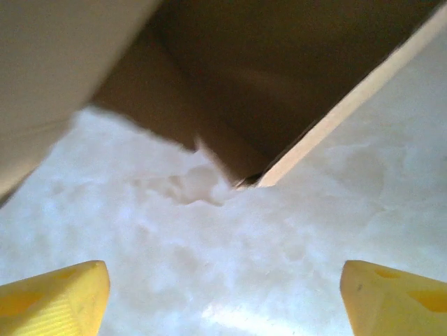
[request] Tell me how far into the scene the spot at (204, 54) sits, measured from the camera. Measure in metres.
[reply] 0.189 metres
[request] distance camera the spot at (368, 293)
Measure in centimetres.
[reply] 7.8 centimetres
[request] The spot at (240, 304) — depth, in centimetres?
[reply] 17.2 centimetres
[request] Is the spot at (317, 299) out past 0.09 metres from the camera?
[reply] yep
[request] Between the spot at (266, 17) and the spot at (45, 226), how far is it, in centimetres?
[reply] 26.1 centimetres
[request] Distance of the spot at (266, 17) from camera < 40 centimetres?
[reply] yep
